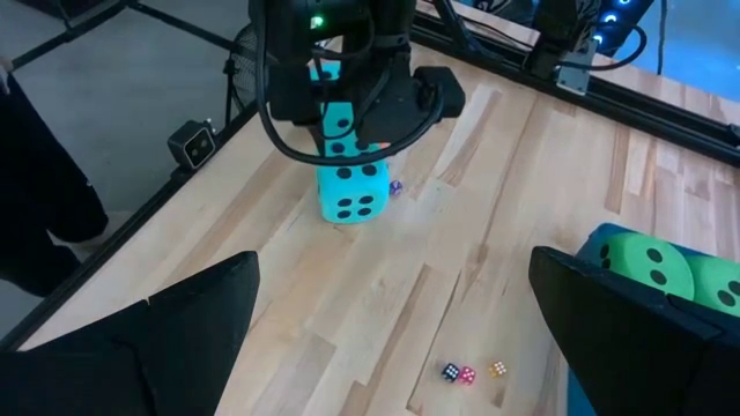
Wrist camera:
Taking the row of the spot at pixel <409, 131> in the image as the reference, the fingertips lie below it.
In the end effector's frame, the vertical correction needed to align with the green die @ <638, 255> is 0.134 m down.
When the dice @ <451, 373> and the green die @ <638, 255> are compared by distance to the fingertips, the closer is the dice.
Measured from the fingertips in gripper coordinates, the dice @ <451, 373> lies 0.075 m right, 0.240 m down and 0.202 m forward.
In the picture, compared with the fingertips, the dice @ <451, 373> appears lower.
